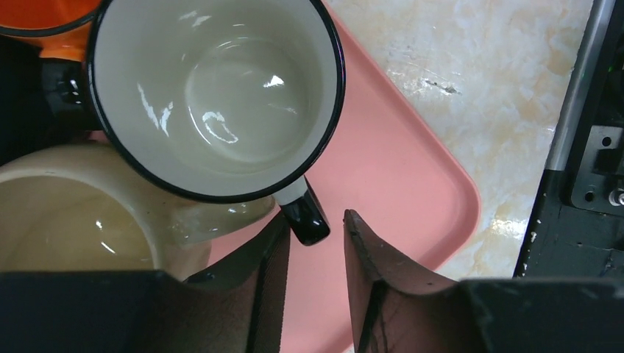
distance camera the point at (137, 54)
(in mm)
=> ~117 mm
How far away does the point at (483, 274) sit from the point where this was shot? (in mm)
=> ~239 mm
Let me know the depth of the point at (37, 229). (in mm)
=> ~140 mm
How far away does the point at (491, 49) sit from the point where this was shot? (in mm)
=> ~216 mm
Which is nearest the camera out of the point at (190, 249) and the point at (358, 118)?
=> the point at (190, 249)
